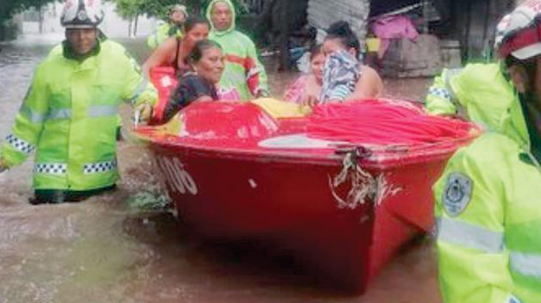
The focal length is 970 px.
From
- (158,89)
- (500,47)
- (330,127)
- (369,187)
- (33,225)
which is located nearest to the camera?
(500,47)

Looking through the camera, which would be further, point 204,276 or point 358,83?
point 358,83

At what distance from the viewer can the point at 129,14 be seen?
6082 cm

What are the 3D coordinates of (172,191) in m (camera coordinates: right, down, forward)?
(-0.59, 0.24, 5.82)

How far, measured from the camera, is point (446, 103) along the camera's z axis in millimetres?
5442

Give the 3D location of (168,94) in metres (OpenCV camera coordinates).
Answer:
(-0.81, -0.46, 7.69)

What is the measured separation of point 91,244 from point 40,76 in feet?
3.75

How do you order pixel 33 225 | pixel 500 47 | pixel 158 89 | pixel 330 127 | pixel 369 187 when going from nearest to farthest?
pixel 500 47, pixel 369 187, pixel 330 127, pixel 33 225, pixel 158 89

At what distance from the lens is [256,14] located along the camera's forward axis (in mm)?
31157

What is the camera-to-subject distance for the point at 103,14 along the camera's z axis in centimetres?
632

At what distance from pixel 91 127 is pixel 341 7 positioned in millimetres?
12925

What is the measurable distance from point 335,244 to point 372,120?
88 centimetres

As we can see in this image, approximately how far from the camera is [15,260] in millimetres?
5750

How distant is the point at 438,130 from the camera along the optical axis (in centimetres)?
541

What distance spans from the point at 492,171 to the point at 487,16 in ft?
55.0

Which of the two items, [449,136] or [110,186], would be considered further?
[110,186]

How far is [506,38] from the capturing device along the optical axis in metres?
2.74

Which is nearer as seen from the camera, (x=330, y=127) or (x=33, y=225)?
(x=330, y=127)

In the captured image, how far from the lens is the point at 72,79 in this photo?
6.17 metres

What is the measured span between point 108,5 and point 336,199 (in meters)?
70.2

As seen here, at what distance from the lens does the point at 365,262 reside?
4.87 metres

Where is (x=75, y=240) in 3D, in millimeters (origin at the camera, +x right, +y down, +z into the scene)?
(-1233, 564, 6095)

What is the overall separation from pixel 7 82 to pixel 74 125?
1155cm
